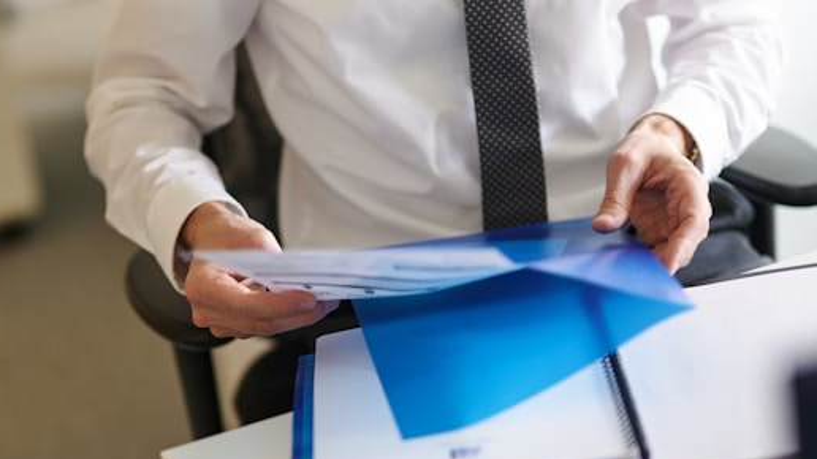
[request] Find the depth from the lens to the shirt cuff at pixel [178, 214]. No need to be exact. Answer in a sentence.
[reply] The camera is separated from the shirt cuff at pixel [178, 214] by 156 cm.
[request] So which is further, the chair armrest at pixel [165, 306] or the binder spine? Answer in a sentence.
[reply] Between the chair armrest at pixel [165, 306] and the binder spine, the object deeper in the scene is the chair armrest.
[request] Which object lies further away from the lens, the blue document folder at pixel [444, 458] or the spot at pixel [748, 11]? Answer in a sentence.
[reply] Between the blue document folder at pixel [444, 458] and the spot at pixel [748, 11], the object deeper in the scene is the spot at pixel [748, 11].
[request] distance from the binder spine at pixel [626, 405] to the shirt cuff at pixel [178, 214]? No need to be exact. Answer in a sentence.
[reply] The Euclidean distance from the binder spine at pixel [626, 405] to the shirt cuff at pixel [178, 214] measures 45 cm.
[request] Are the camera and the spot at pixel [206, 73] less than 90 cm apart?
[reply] No
